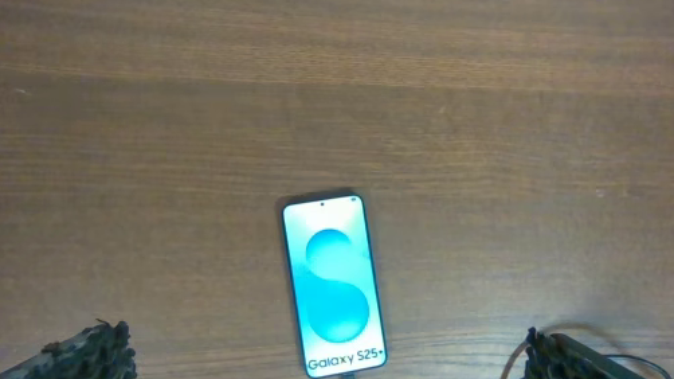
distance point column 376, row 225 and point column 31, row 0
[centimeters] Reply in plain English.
Around 36.6 cm.
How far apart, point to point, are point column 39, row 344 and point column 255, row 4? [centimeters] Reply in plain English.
It's about 35.5 cm.
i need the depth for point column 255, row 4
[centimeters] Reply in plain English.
40.8 cm, roughly.
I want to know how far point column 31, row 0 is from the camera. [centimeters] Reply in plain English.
38.5 cm from the camera.
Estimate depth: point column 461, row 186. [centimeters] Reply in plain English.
I'd say 42.0 cm.
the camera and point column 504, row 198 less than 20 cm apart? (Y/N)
N.
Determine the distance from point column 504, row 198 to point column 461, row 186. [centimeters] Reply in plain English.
approx 4.5 cm
